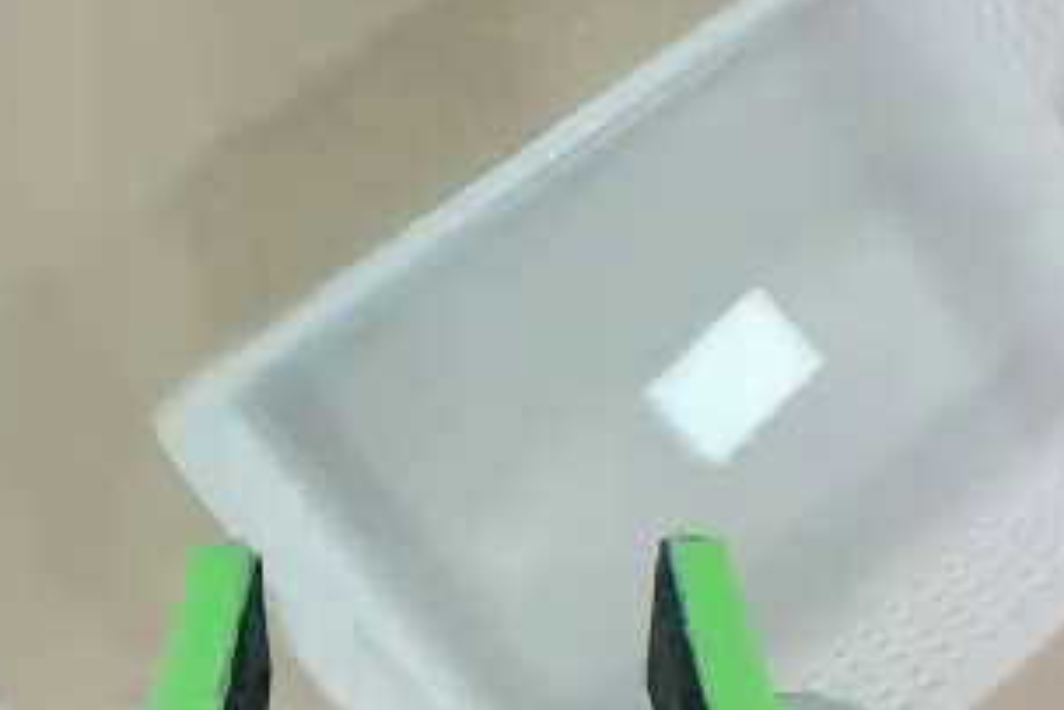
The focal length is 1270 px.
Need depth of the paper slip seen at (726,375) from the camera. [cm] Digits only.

40.9

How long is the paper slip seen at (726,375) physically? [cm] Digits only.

5.3

